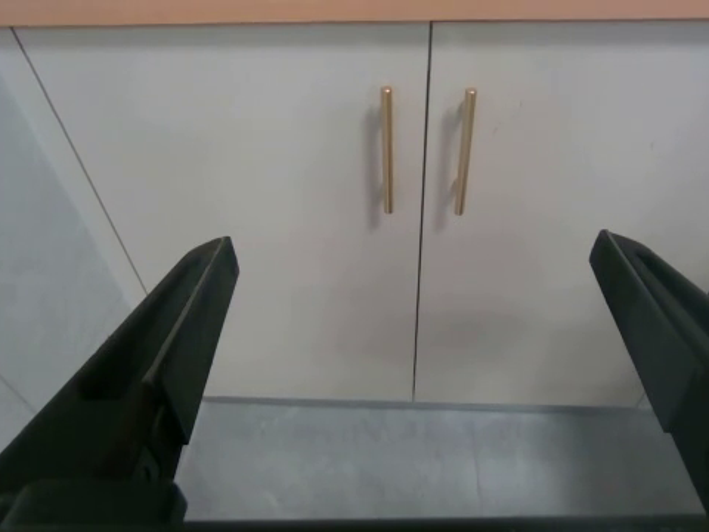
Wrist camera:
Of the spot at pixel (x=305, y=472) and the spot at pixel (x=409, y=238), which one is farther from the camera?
the spot at pixel (x=305, y=472)
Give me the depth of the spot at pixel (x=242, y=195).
approx. 22.6 inches
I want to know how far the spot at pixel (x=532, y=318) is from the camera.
approx. 27.1 inches
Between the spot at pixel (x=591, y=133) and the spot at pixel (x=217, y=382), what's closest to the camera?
the spot at pixel (x=591, y=133)
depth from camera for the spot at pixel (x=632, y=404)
approx. 32.3 inches
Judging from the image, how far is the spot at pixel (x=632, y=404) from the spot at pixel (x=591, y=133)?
approx. 22.2 inches
